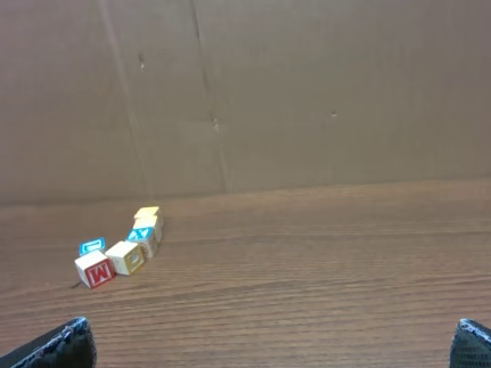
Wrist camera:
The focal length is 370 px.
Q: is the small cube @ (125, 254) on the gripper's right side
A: no
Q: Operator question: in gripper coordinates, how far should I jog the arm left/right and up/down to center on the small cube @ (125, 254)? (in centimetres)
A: 17.7 to the left, 17.1 down
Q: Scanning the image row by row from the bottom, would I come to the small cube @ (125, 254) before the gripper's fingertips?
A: no
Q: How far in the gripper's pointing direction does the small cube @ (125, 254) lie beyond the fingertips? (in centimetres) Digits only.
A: 30.8
